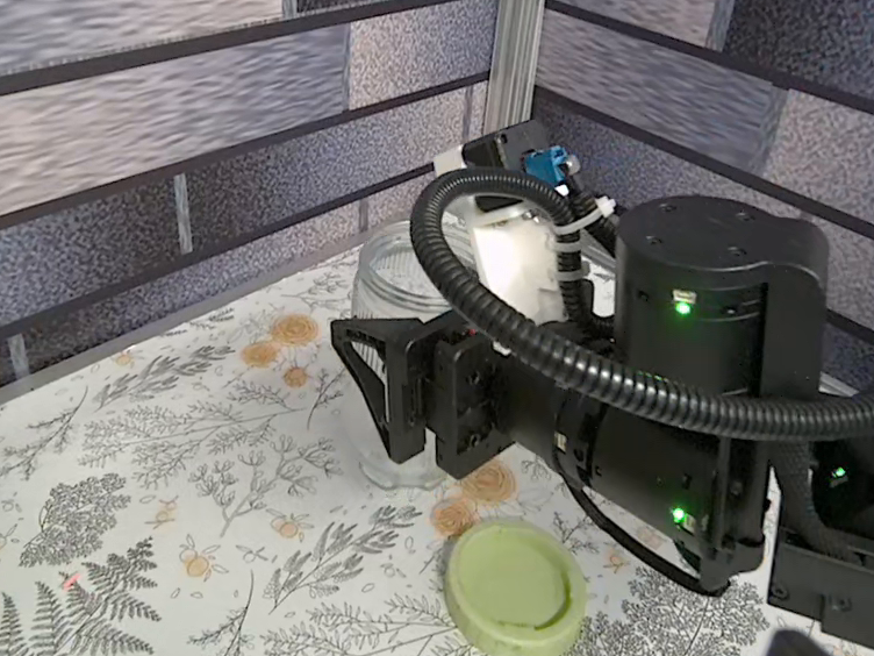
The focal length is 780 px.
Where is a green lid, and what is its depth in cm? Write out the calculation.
Position in the image: (516, 597)
Opposite edges: (487, 652), (543, 531)
Apparent size = sqrt((543 - 487)^2 + (652 - 531)^2) = 133 px
True size ≈ 7.9 cm
Distance from the camera = focal length * true size / apparent size = 780 * 7.9 / 133 = 46.3 cm
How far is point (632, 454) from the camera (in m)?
0.290
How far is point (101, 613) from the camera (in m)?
0.438
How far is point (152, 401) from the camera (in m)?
0.577
